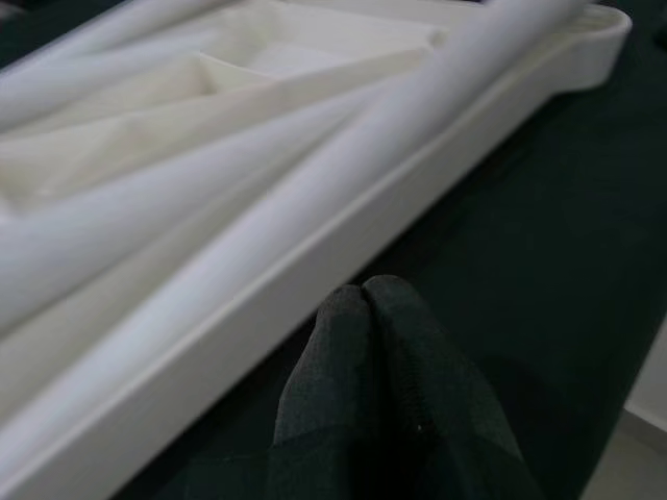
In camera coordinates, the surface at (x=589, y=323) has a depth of 0.163 meters.
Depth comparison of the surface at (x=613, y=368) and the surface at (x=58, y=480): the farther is the surface at (x=613, y=368).
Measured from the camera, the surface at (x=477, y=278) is 0.181 meters away.
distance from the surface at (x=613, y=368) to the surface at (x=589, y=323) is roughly 0.018 meters
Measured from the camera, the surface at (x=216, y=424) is 0.152 meters away.
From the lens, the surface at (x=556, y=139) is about 0.237 meters away.
